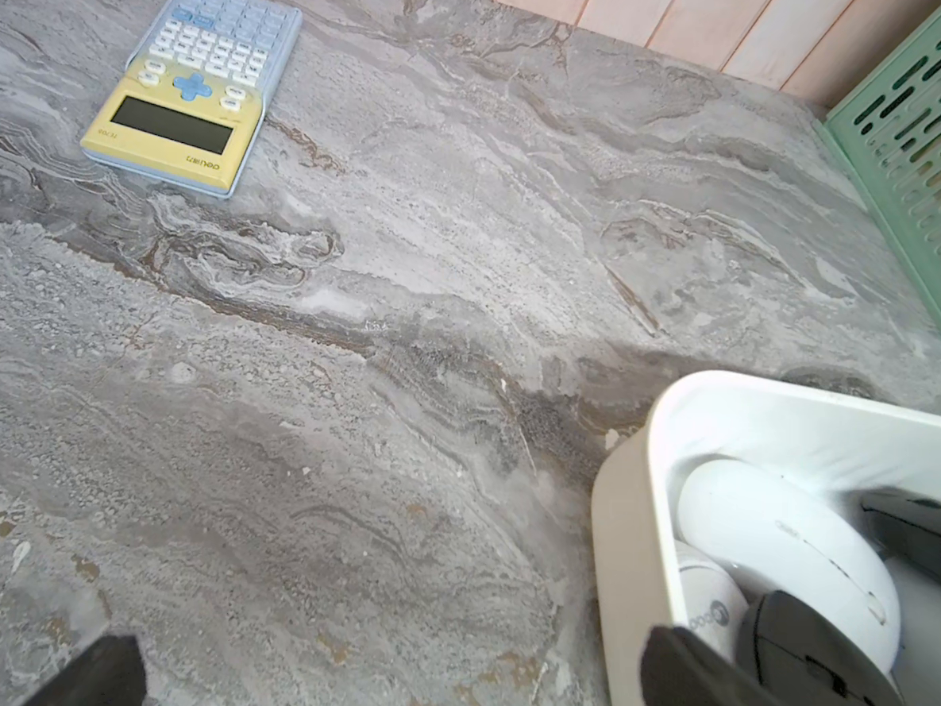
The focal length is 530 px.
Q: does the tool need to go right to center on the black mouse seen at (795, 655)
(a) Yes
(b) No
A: a
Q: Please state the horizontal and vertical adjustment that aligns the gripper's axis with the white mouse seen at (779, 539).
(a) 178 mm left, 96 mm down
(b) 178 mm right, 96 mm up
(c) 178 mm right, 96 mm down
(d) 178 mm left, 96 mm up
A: c
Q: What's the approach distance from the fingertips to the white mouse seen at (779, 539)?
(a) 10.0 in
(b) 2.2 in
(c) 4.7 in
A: c
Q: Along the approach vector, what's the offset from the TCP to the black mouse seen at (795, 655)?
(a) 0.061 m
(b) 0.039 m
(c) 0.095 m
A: a
